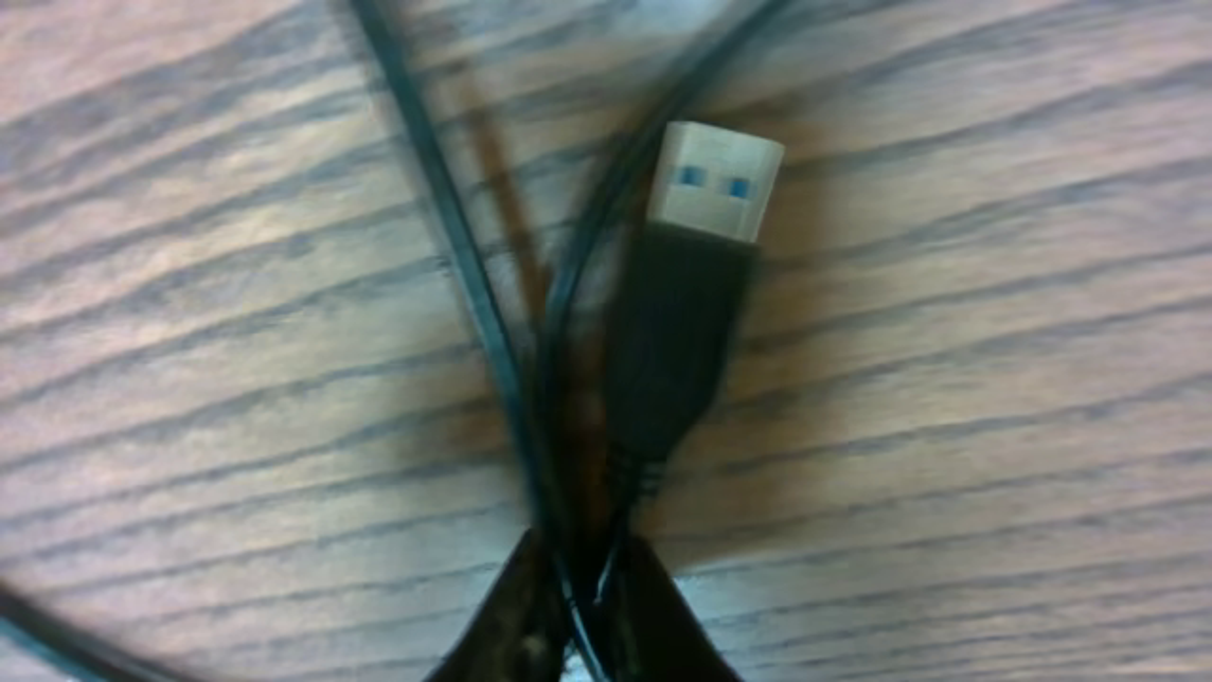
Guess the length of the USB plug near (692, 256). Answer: The physical length of the USB plug near (692, 256) comes to roughly 53 millimeters.
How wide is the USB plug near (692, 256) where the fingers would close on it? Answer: The USB plug near (692, 256) has a width of 16 millimeters.
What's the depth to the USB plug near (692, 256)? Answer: The camera sees the USB plug near (692, 256) at a depth of 77 millimeters.
